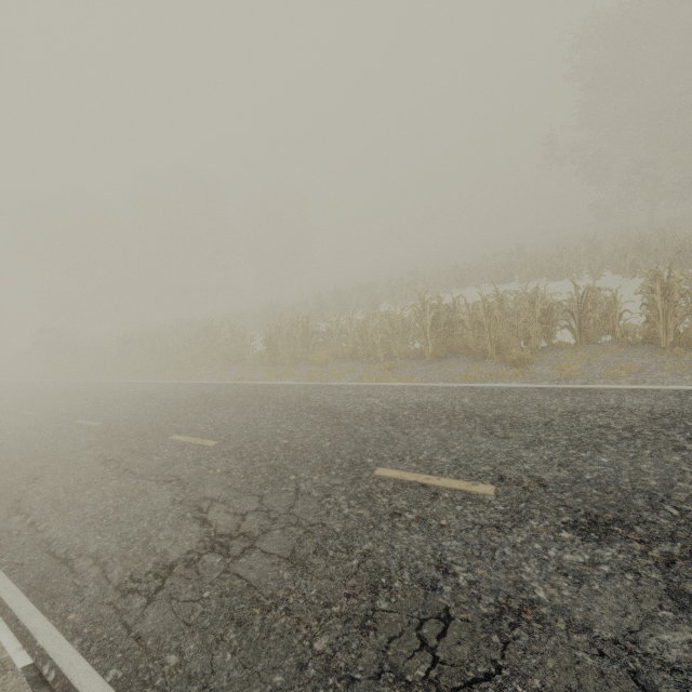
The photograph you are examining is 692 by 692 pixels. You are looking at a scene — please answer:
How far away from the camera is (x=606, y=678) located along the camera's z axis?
2.56 m

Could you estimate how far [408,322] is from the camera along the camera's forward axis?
13.1 meters

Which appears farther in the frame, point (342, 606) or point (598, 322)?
point (598, 322)

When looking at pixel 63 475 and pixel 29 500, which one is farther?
pixel 63 475

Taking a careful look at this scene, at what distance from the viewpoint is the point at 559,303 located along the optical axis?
9.33 metres

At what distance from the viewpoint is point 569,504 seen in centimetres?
408

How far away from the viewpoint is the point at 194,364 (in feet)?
54.6

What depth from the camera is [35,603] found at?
4.61 m

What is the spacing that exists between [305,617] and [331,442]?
3.28 metres

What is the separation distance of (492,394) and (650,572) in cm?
430

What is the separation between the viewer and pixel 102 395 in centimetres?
1495

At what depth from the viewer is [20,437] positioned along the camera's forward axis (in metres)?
11.6

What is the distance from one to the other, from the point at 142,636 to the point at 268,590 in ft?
4.65

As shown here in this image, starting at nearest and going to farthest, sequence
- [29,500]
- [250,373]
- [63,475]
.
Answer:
[29,500], [63,475], [250,373]

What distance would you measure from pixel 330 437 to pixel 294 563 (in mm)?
2857

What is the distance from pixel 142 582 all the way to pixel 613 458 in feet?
21.1

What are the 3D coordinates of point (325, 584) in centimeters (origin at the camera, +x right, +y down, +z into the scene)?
(-22, 264, 383)

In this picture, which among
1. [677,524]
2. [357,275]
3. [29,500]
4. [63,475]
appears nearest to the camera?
[677,524]

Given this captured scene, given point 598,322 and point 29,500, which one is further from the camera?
point 598,322
